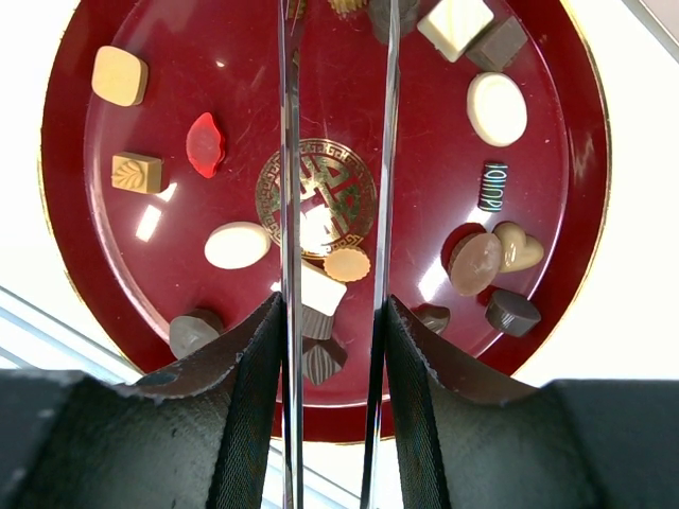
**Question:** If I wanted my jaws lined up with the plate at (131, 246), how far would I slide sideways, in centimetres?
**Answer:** 12.8 cm left

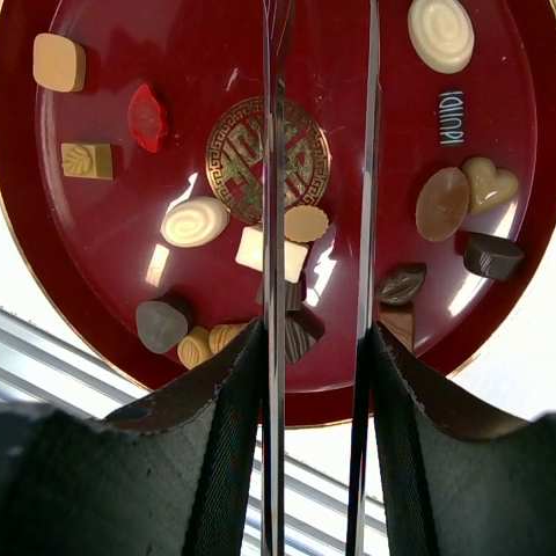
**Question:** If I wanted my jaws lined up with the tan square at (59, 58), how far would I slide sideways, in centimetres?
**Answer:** 13.9 cm left

